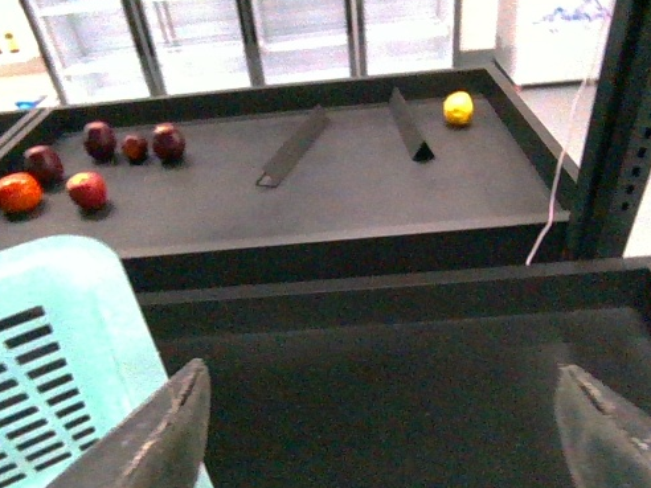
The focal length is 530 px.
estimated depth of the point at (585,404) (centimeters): 9
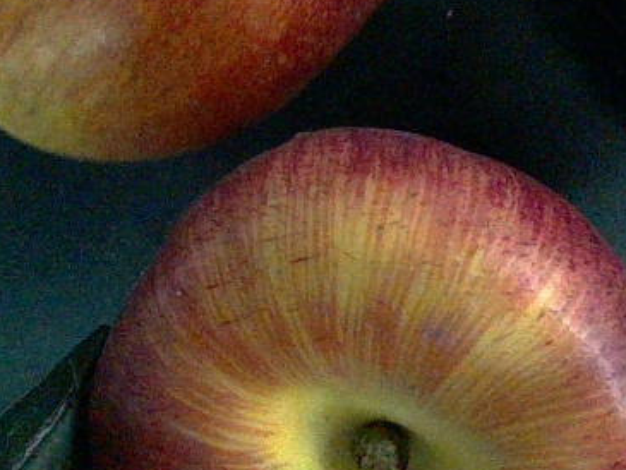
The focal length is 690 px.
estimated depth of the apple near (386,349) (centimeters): 7
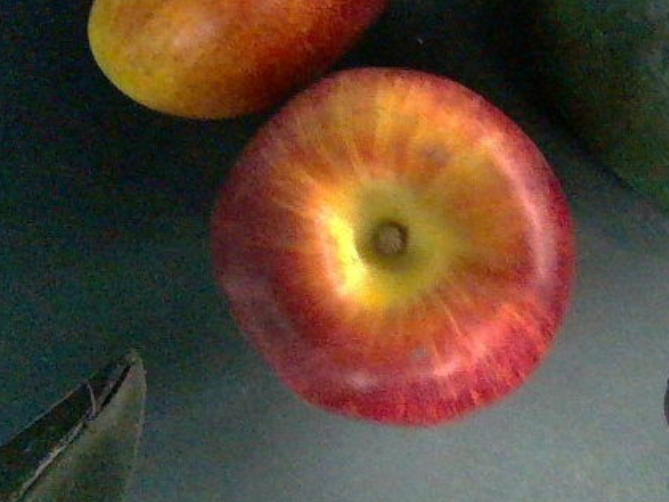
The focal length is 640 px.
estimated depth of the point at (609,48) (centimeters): 14
